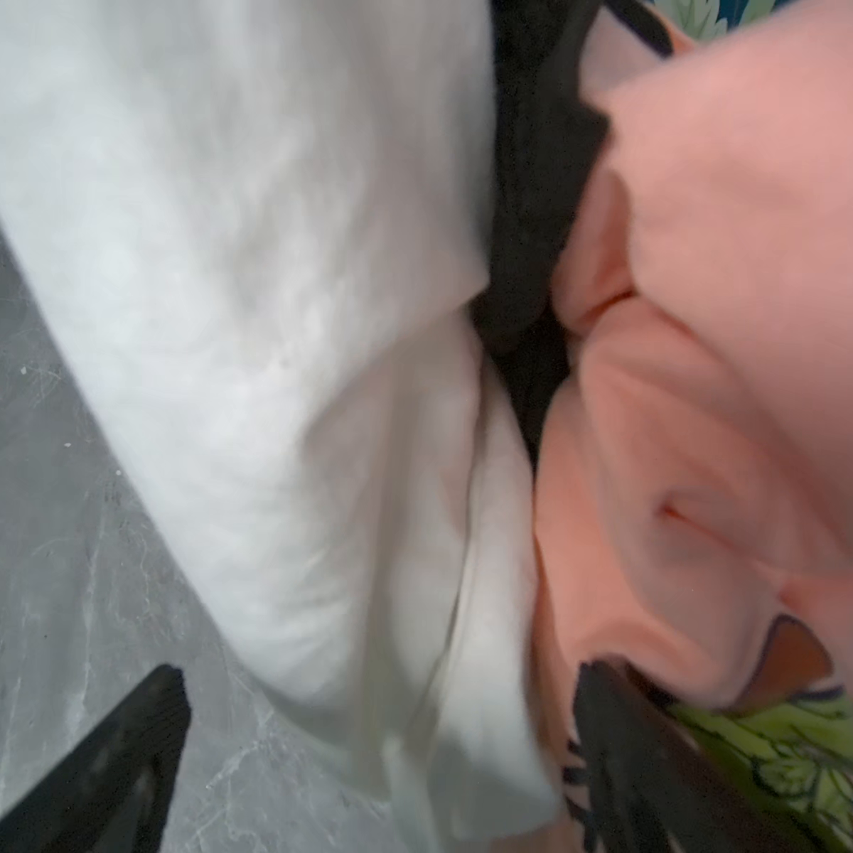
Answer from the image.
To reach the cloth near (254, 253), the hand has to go left.
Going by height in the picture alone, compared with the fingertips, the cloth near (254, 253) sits higher.
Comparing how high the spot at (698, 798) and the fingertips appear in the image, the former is lower.
